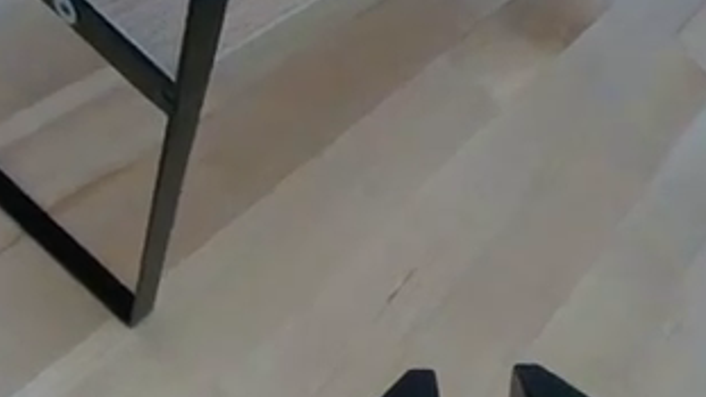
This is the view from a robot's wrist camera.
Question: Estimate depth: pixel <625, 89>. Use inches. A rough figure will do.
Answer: 19 in

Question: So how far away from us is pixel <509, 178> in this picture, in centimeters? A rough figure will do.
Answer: 40 cm

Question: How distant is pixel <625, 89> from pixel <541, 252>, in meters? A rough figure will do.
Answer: 0.16 m

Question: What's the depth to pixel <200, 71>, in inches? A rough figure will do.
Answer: 7 in

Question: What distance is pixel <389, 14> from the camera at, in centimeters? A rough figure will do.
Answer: 44 cm

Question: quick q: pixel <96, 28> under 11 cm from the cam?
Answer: no

